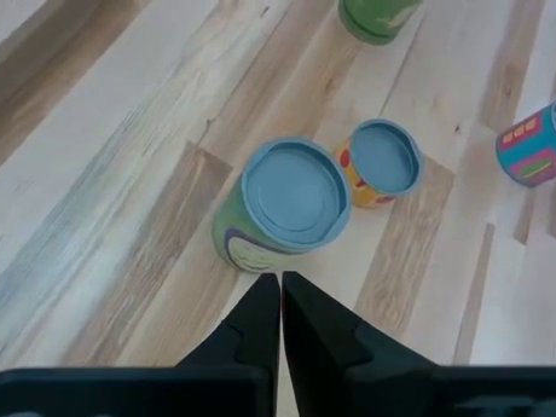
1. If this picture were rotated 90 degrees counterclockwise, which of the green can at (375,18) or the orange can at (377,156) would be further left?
the green can
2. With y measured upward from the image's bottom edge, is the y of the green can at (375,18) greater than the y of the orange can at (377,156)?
yes
